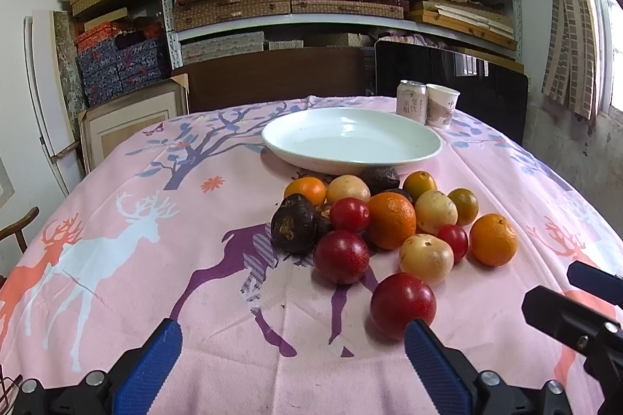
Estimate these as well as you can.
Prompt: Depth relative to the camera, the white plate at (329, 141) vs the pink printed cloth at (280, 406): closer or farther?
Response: farther

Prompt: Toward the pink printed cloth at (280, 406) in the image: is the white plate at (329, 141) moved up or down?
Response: down

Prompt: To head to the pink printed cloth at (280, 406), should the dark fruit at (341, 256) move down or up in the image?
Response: down

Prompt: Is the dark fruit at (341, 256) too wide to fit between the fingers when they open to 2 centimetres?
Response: yep

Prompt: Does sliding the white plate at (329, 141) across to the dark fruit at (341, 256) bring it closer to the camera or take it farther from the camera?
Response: closer

